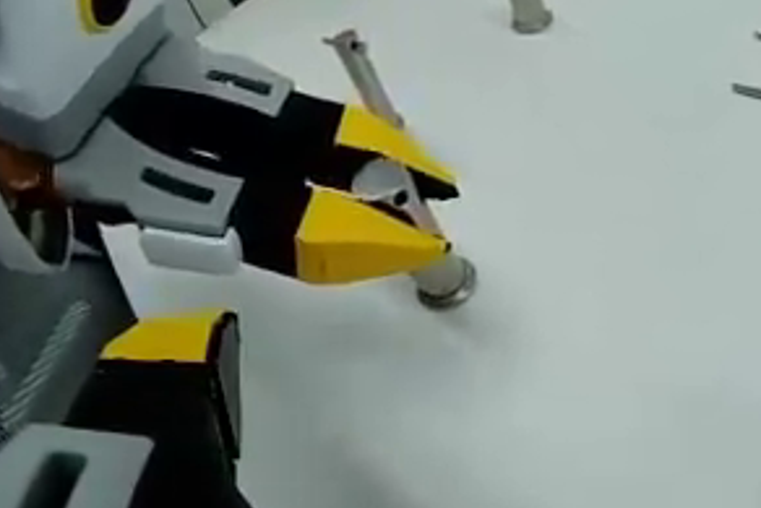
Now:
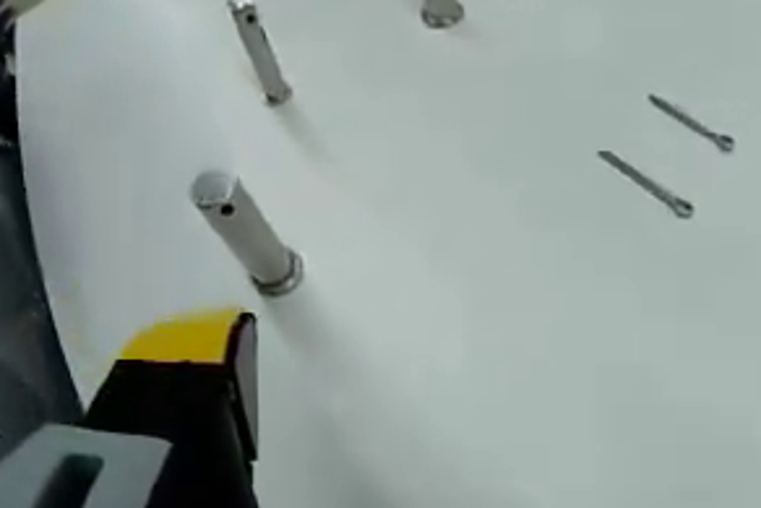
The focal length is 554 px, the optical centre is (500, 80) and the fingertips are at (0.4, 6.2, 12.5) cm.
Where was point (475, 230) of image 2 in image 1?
[641, 185]
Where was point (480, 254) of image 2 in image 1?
[654, 204]
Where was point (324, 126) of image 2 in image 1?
[452, 139]
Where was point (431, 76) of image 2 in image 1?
[539, 74]
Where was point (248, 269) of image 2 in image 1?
[418, 285]
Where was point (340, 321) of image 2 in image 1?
[528, 312]
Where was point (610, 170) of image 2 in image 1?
[747, 99]
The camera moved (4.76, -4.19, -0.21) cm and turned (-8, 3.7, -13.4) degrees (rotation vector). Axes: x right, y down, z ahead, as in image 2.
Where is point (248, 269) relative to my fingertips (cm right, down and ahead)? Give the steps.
Match in image 1: (418, 285)
Lens distortion: too large to triangulate
Depth by eye ≈ 20.3 cm
Right of the camera ≈ -10.4 cm
Down from the camera ≈ 7.8 cm
From the fingertips = (right, down, depth) − fingertips = (-10.4, 7.8, 20.3) − (0.4, 6.2, 12.5) = (-10.8, 1.6, 7.8) cm
Would closing now pinch that exact spot? no
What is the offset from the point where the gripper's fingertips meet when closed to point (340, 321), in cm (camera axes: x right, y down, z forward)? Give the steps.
Match in image 1: (528, 312)
Lens distortion: too large to triangulate
Depth by eye ≈ 20.2 cm
Right of the camera ≈ -6.5 cm
Down from the camera ≈ 9.7 cm
From the fingertips = (right, down, depth) − fingertips = (-6.5, 9.7, 20.2) − (0.4, 6.2, 12.5) = (-6.9, 3.5, 7.7) cm
Would closing now pinch that exact spot? no
